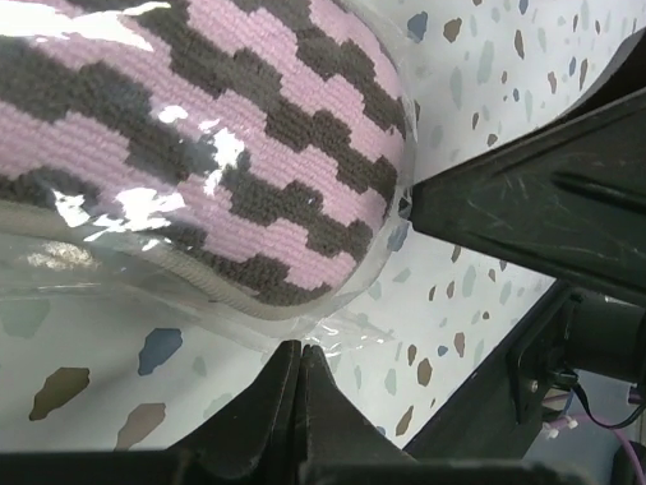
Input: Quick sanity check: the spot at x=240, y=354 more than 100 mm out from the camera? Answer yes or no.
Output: yes
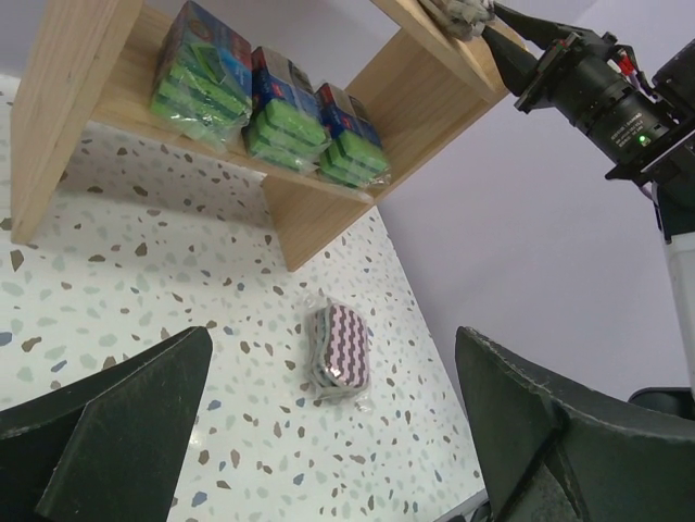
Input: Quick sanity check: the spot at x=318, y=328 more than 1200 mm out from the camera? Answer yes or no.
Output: no
